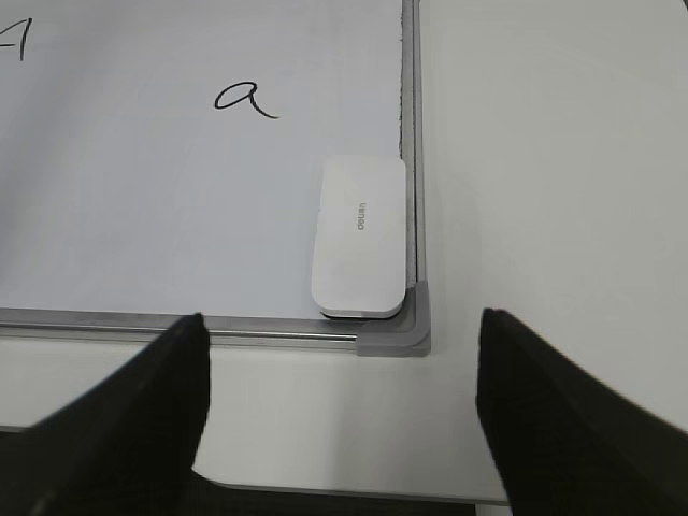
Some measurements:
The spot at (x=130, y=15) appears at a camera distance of 56.3 centimetres.
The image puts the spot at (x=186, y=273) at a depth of 37.5 centimetres.
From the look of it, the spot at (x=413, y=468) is 29.7 centimetres from the camera.
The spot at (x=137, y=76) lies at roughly 50.5 centimetres from the camera.
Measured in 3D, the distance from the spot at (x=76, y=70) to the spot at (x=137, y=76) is 6.5 centimetres.
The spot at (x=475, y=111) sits 45.2 centimetres from the camera.
